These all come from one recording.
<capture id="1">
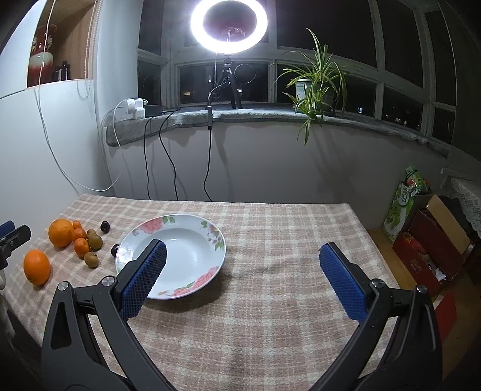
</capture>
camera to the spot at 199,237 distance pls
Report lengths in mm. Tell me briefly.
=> Approximately 306 mm.
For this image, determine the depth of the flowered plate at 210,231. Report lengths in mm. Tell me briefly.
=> 304 mm or so.
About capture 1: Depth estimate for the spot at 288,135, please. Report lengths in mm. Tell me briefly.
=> 528 mm or so.
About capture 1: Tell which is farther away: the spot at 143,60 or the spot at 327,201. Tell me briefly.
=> Farther: the spot at 143,60
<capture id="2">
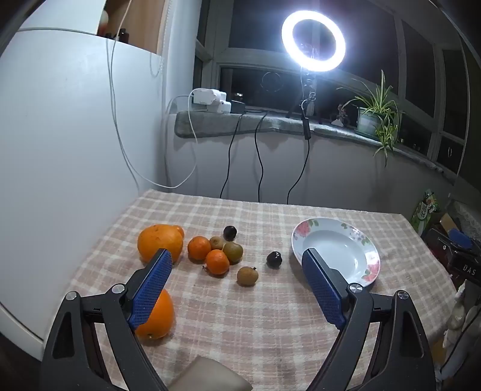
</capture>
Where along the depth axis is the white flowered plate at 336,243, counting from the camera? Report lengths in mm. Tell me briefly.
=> Approximately 327 mm.
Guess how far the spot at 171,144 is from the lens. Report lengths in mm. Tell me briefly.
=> Somewhere near 581 mm.
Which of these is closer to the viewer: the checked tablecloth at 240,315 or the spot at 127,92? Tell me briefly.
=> Going with the checked tablecloth at 240,315.
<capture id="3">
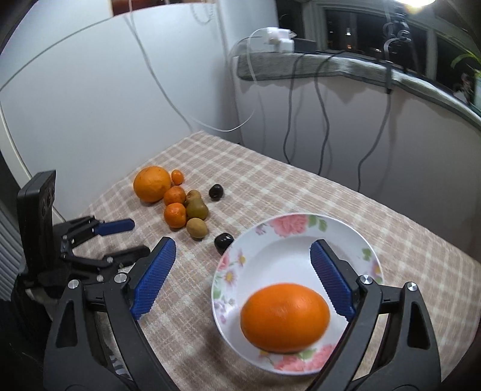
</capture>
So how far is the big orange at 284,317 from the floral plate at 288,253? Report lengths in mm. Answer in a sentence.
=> The distance is about 104 mm.
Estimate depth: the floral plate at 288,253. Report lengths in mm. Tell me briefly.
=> 207 mm.
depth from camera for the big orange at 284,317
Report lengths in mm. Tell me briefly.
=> 108 mm from the camera.
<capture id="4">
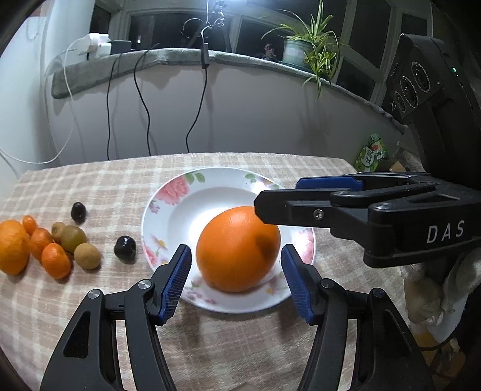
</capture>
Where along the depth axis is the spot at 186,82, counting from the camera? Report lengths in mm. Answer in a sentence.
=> Its depth is about 375 mm.
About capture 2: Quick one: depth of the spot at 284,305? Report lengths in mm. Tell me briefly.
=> Somewhere near 221 mm.
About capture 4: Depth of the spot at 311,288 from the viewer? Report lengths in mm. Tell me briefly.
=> Around 76 mm.
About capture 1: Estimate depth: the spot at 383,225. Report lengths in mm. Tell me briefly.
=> Roughly 664 mm from the viewpoint.
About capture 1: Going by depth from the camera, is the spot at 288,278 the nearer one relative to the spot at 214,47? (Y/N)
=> Y
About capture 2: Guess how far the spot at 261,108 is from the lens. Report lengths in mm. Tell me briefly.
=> About 1231 mm.
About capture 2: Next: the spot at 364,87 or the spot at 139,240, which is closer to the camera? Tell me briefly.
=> The spot at 139,240, it seems.
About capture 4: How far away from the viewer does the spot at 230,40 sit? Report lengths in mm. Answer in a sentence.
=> The spot at 230,40 sits about 841 mm away.
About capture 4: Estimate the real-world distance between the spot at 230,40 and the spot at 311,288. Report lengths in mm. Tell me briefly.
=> Just about 1296 mm.
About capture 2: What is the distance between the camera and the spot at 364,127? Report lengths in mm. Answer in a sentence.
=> It's roughly 568 mm from the lens.
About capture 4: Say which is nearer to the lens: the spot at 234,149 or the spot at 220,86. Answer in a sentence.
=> The closer one is the spot at 220,86.
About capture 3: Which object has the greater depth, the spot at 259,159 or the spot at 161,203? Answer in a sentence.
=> My answer is the spot at 259,159.
